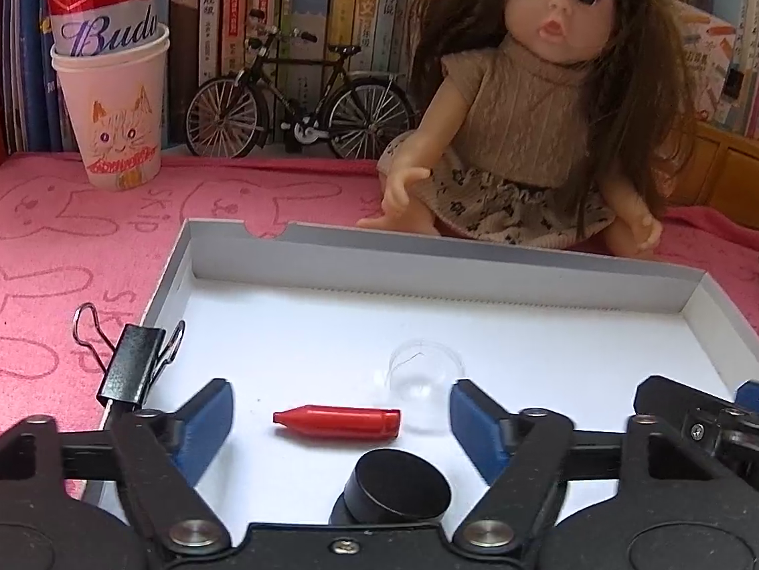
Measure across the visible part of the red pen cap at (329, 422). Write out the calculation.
Actual span ≈ 4.6 cm
Opposite edges: (272, 421), (400, 425)
Apparent span = √((400 − 272)² + (425 − 421)²) = 128 px
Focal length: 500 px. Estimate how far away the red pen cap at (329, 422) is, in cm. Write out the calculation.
Depth = focal length × actual span / apparent span = 500 × 4.6 / 128 = 18.0 cm
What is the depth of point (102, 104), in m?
0.27
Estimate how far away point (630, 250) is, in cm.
27.5
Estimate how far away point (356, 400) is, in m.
0.20
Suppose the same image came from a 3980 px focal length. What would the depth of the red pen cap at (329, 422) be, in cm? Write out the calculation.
Depth = focal length × actual span / apparent span = 3980 × 4.6 / 128 = 143.0 cm
